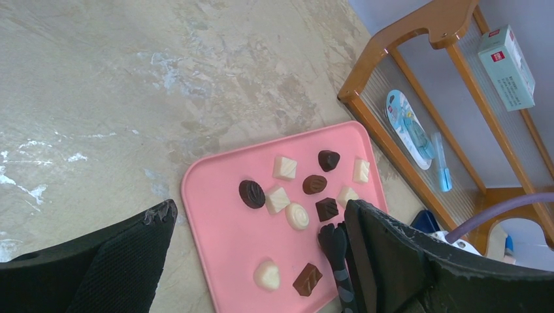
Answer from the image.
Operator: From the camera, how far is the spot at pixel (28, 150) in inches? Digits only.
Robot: 8.6
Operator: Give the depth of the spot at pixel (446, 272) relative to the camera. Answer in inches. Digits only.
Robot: 2.7
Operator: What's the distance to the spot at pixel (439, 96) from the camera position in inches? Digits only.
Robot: 22.1
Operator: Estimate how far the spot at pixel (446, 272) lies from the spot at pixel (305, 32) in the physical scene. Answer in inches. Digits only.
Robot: 16.2
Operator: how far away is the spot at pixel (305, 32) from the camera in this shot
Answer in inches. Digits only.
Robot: 16.4
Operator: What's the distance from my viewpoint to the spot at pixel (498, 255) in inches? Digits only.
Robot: 28.8
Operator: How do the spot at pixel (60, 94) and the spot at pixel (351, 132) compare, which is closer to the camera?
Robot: spot at pixel (60, 94)
